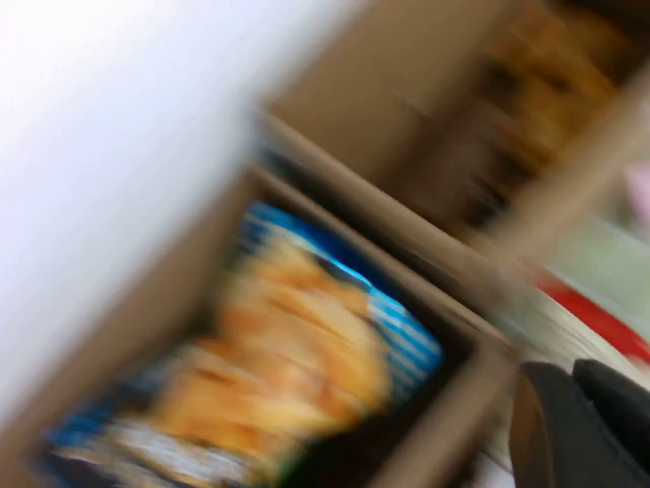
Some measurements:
distance from camera to the surface at column 95, row 357? A rough figure will do. Answer: ~40 centimetres
Can you tell if the surface at column 474, row 57 is more than 100 centimetres away from the camera? (yes/no) Answer: no
Please tell me the depth of the surface at column 186, row 410 as seen from the camera. A rough figure will do. Answer: ~35 centimetres
How far is the surface at column 522, row 54 from me, looking through this camera? A rough figure will do. Answer: ~48 centimetres
